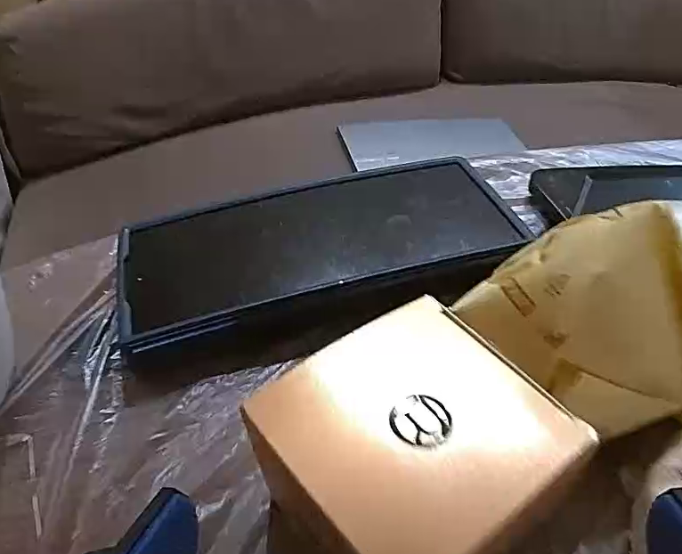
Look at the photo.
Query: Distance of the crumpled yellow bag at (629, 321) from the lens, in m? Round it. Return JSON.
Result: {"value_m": 0.13}
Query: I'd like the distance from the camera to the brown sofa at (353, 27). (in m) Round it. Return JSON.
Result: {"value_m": 1.06}
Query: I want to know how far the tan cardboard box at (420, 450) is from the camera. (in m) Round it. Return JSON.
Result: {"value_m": 0.10}
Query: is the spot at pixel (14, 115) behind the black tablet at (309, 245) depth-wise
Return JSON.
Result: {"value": true}
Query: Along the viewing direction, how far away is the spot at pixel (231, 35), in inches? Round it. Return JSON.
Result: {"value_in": 39}
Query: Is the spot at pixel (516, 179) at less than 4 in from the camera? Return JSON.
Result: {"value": false}
